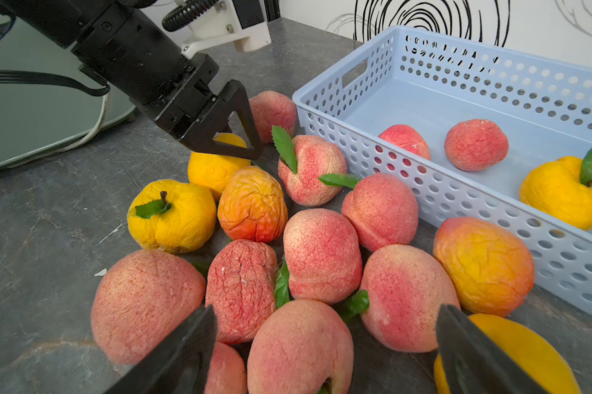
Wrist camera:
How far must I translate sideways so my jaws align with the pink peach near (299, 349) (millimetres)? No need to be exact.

Left 16 millimetres

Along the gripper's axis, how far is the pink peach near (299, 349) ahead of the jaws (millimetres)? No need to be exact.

About 30 millimetres

